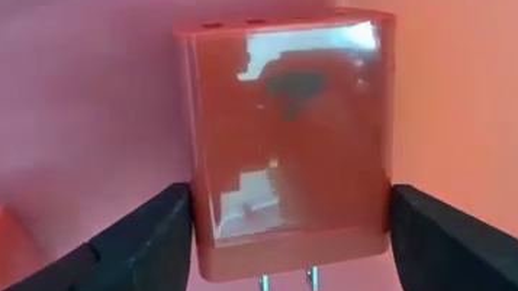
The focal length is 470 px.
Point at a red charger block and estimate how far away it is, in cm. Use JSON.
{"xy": [286, 77], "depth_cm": 9.3}
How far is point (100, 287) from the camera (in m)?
0.061
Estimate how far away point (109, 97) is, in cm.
11.6
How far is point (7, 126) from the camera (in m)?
0.112
